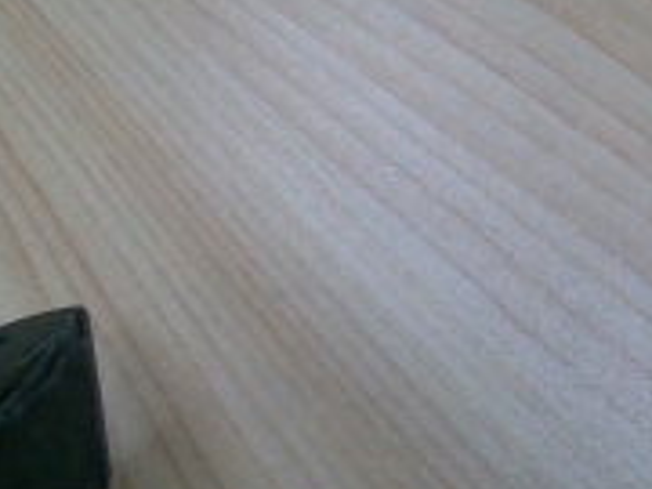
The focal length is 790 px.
Input: What's the difference between how far the spot at (x=421, y=34) is and how far the spot at (x=179, y=476) is from the camera, in inches?
Output: 1.2in
Input: What's the depth to the spot at (x=52, y=153), in inches?
Output: 4.8in
Input: From the spot at (x=52, y=153), how far is the spot at (x=447, y=273), in inches?
Output: 2.4in
Input: Give me the range from the camera to the spot at (x=534, y=74). Give it in inches.
Output: 4.8in
Input: In this photo, does the spot at (x=302, y=23) lie less than 9.1in from the point the shot was taken from?
Output: Yep
Input: the depth at the spot at (x=447, y=273), in inches?
Output: 4.2in
Input: Find the depth of the spot at (x=5, y=418). Give it in inches.
Output: 2.7in
